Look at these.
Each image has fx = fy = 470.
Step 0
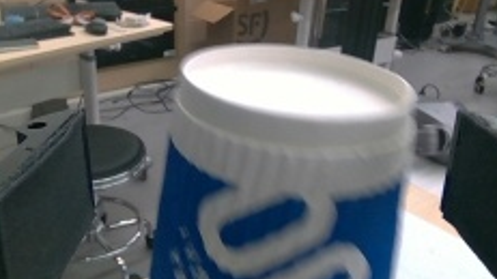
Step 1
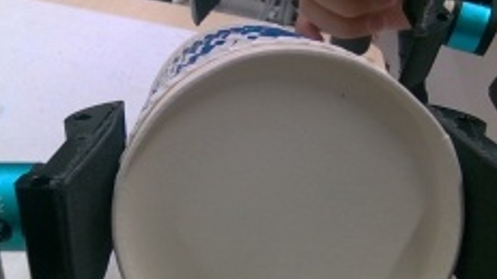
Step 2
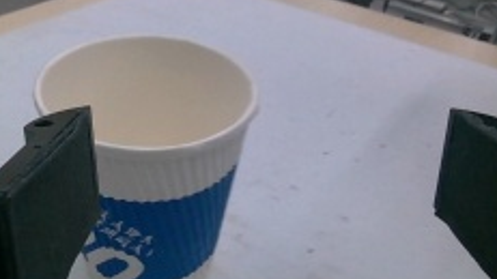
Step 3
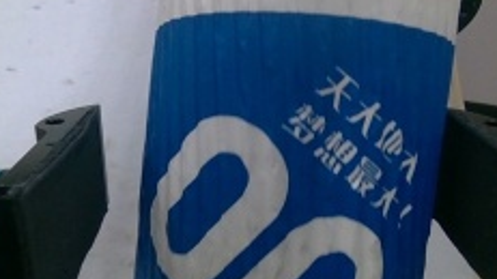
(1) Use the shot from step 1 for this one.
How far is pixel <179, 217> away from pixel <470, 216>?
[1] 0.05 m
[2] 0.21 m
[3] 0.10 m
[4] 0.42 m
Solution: [1] 0.05 m
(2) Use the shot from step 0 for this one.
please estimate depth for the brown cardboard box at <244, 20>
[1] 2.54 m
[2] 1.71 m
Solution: [1] 2.54 m
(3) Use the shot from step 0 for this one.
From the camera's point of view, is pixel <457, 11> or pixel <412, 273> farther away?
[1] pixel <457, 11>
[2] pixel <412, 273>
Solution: [1] pixel <457, 11>
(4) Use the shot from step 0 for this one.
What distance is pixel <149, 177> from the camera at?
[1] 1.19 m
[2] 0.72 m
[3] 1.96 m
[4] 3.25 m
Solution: [3] 1.96 m
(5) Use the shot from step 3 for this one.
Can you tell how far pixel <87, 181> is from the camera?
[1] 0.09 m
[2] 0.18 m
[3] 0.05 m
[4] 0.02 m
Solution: [1] 0.09 m
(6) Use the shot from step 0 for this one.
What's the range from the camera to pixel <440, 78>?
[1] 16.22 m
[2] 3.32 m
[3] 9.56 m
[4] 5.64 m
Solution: [2] 3.32 m
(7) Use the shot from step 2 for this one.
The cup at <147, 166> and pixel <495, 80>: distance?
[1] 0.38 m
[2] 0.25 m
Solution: [1] 0.38 m
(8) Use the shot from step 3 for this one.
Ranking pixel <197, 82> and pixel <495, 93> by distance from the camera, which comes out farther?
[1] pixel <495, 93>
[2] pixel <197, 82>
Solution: [1] pixel <495, 93>
